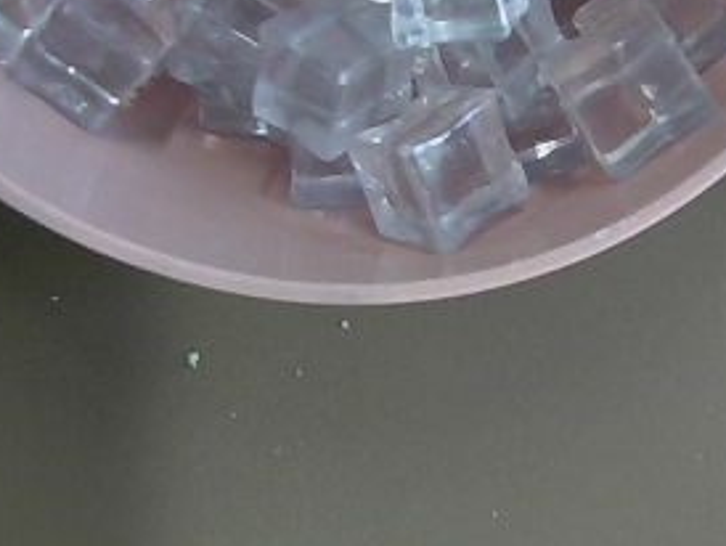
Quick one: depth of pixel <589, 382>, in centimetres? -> 30.7 cm.
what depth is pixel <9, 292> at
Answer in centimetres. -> 31.0 cm.
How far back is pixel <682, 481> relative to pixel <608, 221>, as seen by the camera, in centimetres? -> 9.8 cm.
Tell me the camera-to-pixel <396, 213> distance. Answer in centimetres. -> 23.0 cm.
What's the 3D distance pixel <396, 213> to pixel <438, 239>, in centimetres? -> 1.0 cm.
